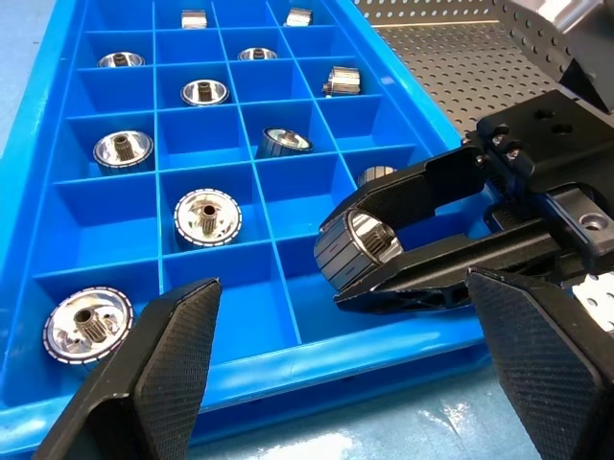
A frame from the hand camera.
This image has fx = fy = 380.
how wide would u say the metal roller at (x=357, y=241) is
approximately 0.032 m
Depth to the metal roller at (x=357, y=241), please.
approximately 0.142 m
